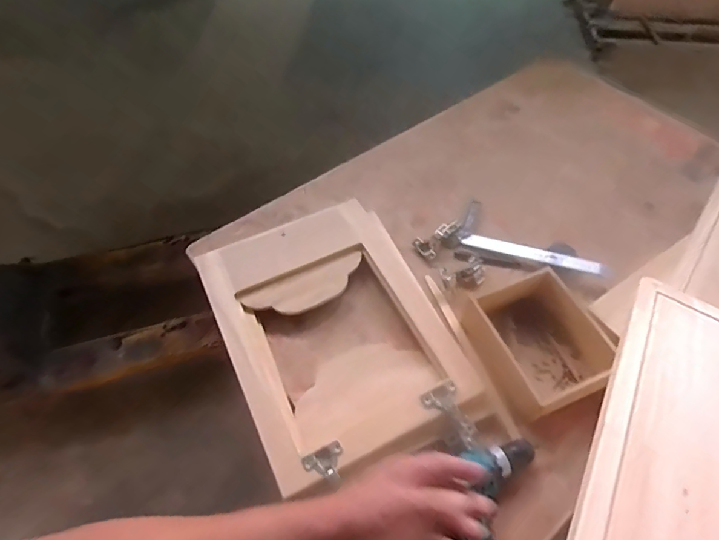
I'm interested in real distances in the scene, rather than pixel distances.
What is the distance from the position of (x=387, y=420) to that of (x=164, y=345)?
1072mm

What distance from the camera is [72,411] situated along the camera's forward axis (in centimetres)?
146.1

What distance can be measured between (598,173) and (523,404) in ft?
2.206

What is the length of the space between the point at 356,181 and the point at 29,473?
4.640ft

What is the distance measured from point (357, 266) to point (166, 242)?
1.160 metres

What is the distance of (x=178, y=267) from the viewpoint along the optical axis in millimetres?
1727

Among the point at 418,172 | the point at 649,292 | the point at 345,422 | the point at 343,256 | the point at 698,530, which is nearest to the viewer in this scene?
the point at 698,530

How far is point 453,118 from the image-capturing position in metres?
1.175

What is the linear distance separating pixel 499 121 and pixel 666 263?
0.531 m

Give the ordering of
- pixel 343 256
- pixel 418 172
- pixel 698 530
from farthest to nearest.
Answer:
pixel 418 172 > pixel 343 256 > pixel 698 530

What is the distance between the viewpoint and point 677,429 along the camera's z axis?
49.8cm

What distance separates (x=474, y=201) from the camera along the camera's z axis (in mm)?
1030

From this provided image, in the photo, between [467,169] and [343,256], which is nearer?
[343,256]

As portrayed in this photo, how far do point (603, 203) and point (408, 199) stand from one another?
44.1 cm

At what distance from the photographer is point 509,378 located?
698 mm

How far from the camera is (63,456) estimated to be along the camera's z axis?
1.442m

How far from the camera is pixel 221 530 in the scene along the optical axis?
365 mm

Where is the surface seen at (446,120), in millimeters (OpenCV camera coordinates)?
(229, -392, 1176)

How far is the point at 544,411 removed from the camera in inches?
25.95

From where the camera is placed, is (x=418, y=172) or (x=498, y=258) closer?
(x=498, y=258)

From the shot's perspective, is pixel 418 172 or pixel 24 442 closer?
pixel 418 172

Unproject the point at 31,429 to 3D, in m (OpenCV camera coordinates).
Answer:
(-1.068, 0.519, 1.461)

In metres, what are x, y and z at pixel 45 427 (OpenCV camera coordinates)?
(-1.021, 0.513, 1.461)
